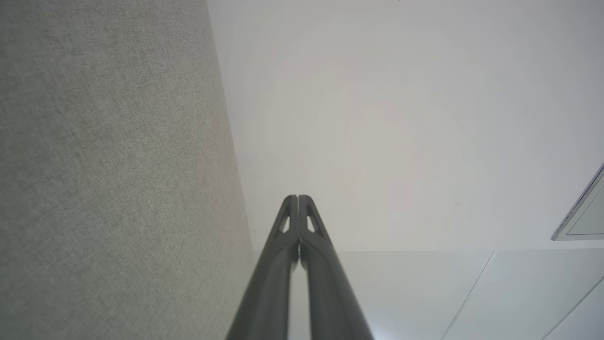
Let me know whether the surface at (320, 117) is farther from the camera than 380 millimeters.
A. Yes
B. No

A.

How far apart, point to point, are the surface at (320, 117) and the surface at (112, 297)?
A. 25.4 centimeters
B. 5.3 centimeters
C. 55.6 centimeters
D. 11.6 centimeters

C.

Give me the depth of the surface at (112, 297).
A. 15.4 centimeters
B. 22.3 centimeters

A.

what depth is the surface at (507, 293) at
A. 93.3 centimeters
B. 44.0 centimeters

A.

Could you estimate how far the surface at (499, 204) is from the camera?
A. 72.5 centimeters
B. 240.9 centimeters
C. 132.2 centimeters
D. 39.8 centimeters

A.

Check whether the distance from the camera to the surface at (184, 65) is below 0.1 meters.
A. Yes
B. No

B.

